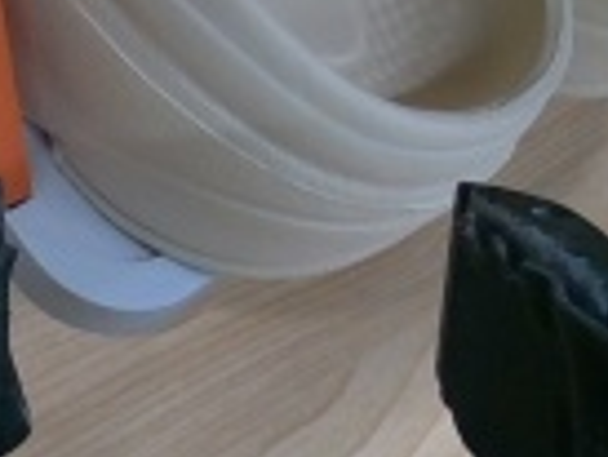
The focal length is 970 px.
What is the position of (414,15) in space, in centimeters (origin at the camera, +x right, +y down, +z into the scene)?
(1.9, -3.9, 18.3)

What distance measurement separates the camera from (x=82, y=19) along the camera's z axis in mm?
147

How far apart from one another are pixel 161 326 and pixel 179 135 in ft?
0.152

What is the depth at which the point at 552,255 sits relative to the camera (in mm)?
93

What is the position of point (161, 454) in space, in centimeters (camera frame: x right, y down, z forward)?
(-2.6, 4.1, 17.1)

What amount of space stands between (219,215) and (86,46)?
0.035 meters

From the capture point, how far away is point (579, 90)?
23.0cm

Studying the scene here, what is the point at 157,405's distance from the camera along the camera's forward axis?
0.174 m

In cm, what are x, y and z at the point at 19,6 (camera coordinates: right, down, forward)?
(-4.7, -3.6, 15.3)

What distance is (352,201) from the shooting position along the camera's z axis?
154 millimetres

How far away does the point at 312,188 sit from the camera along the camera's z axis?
15.1cm

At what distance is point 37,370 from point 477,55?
95 millimetres

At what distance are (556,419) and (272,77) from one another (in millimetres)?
69

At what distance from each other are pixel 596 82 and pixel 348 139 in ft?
0.332

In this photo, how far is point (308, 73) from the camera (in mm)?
140

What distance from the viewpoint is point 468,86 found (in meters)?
0.168

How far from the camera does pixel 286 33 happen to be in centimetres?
13.9

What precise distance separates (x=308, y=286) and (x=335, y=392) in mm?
23
